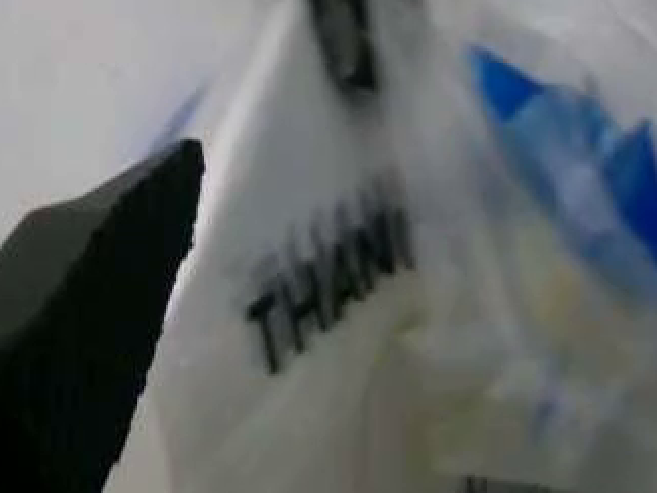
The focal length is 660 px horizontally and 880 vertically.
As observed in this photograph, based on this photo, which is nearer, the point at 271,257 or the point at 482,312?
the point at 271,257

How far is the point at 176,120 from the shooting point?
1.188 ft

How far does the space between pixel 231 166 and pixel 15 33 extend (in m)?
0.121

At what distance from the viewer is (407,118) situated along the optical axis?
1.225ft

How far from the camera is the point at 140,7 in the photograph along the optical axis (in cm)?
35.4

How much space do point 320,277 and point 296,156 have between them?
1.93 inches

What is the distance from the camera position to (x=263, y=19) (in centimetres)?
35.2

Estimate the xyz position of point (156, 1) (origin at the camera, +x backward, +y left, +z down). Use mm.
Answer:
(-356, 91, -99)

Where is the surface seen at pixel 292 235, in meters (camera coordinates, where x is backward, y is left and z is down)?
(-0.339, 0.017, -0.005)

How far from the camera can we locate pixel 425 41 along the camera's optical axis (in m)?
0.367

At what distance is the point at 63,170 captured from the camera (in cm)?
35.1

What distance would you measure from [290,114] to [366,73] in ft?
0.158

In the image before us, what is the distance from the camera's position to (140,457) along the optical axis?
1.213 feet

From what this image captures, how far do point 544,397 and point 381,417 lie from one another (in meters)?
0.098

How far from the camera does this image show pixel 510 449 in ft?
1.296

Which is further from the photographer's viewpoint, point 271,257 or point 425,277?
point 425,277

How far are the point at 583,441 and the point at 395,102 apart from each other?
0.188 metres

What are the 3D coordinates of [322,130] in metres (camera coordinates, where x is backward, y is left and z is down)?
(-0.359, 0.002, -0.048)

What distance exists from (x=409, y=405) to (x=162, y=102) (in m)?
0.189

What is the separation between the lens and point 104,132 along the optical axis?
1.162 ft
